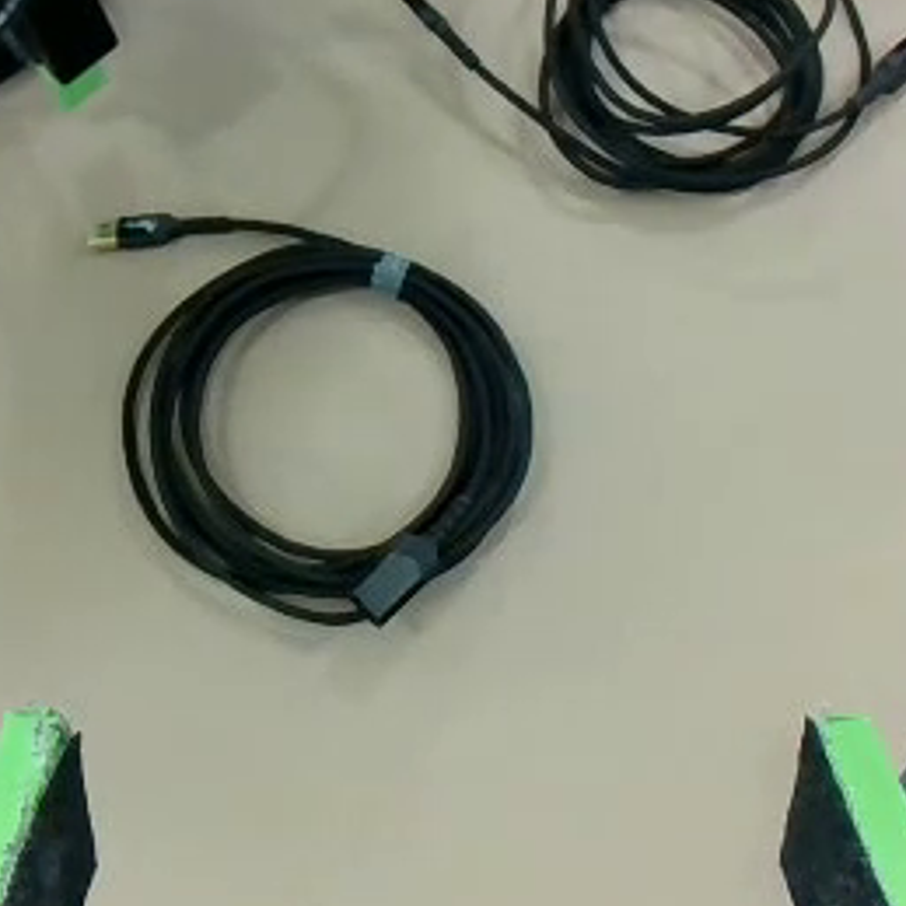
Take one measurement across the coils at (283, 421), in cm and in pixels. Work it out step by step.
Physical size ≈ 15.4 cm
Opposite edges: (124, 421), (529, 421)
Apparent size = 529 - 124 = 405 px
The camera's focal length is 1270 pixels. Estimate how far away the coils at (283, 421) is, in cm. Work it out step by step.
Depth = focal length · physical size / apparent size = 1270 · 15.4 / 405 = 48.3 cm
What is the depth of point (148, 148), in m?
0.516
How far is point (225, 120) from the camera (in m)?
0.519
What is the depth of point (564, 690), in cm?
44.3
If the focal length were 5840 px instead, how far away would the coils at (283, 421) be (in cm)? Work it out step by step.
Depth = focal length · physical size / apparent size = 5840 · 15.4 / 405 = 222.1 cm
